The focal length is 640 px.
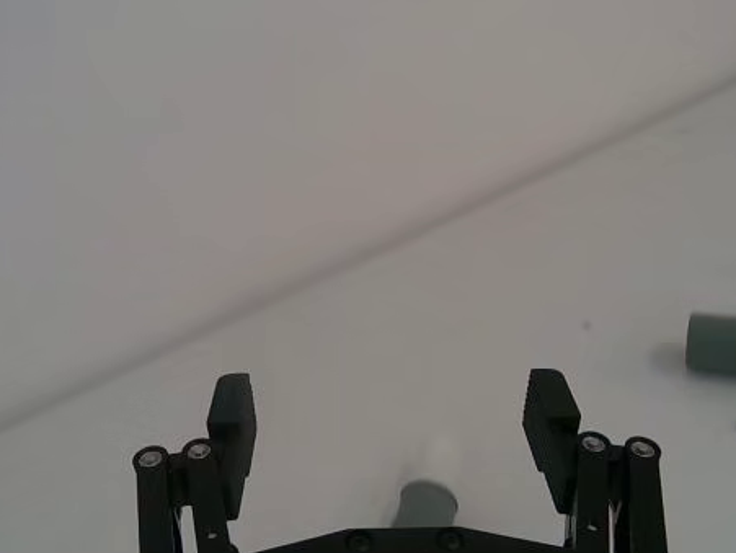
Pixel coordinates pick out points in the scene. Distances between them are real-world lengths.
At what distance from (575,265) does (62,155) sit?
31.5 centimetres

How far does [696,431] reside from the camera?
297mm

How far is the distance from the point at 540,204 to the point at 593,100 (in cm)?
10.2

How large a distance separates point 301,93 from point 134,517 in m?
0.250

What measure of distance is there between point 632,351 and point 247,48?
26.9 cm

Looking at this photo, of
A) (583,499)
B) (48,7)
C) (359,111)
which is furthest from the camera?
(359,111)

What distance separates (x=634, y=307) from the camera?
0.384 m

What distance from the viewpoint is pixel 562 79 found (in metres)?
0.504

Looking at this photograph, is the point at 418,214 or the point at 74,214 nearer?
the point at 74,214

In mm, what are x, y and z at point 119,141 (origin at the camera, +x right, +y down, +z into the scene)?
(-130, -71, 341)

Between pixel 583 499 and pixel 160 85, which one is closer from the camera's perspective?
pixel 583 499

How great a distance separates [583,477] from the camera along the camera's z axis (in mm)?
135

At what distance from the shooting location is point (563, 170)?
1.802ft

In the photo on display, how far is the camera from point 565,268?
428 mm

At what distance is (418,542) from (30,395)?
33.2cm

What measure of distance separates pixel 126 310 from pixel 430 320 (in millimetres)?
182

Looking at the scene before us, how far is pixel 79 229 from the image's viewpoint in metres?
0.348

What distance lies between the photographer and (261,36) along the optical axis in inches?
14.16

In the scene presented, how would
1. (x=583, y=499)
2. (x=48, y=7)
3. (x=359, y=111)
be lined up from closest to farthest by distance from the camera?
1. (x=583, y=499)
2. (x=48, y=7)
3. (x=359, y=111)

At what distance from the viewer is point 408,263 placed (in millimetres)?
453

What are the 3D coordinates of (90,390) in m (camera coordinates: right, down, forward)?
(-0.159, 0.065, 0.362)

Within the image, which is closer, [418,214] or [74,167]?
[74,167]

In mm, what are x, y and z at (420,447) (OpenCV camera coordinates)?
(25, 82, 304)
